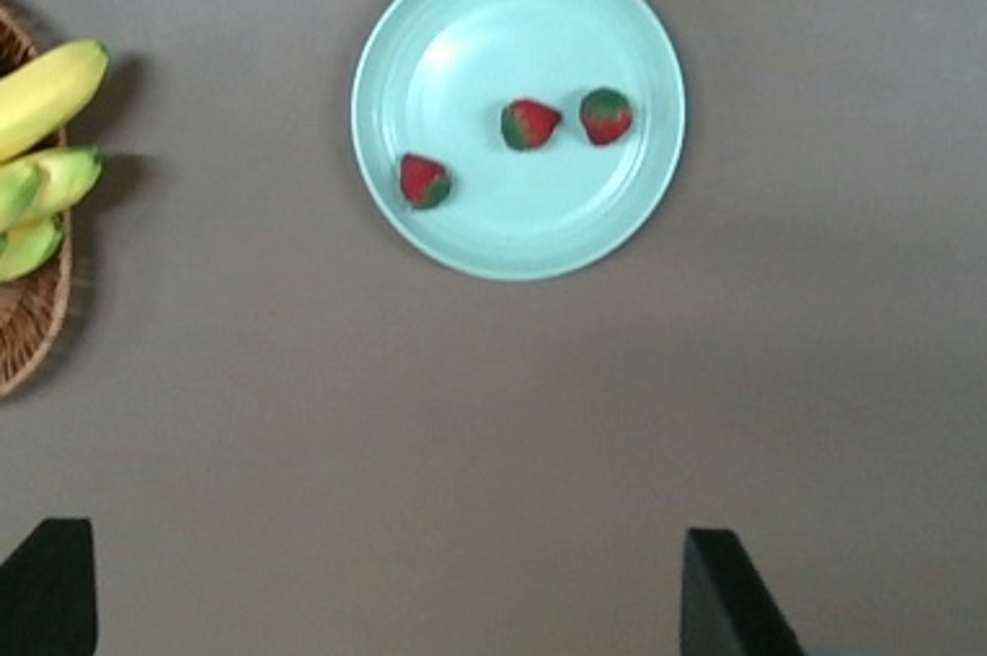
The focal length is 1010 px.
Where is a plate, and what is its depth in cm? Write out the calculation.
Location: (499, 27)
Opposite edges: (352, 112), (683, 112)
Span in the image = 683 - 352 = 331 px
Actual span ≈ 19.8 cm
Depth = focal length × actual span / span in the image = 1010 × 19.8 / 331 = 60.4 cm
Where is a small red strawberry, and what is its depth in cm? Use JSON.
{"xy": [608, 117], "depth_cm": 59.4}
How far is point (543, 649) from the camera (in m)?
0.67
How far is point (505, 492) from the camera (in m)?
0.66
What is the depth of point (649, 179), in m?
0.61
